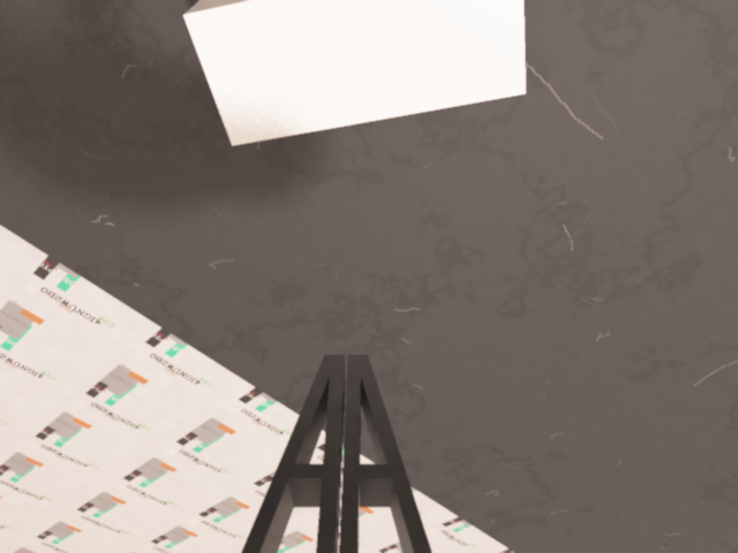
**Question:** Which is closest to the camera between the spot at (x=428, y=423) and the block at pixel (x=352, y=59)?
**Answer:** the block at pixel (x=352, y=59)

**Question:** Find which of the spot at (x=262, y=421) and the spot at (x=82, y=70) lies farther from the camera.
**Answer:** the spot at (x=262, y=421)

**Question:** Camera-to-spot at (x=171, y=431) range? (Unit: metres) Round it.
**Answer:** approx. 1.68 meters

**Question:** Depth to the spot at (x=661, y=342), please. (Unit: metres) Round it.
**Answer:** approx. 0.25 meters

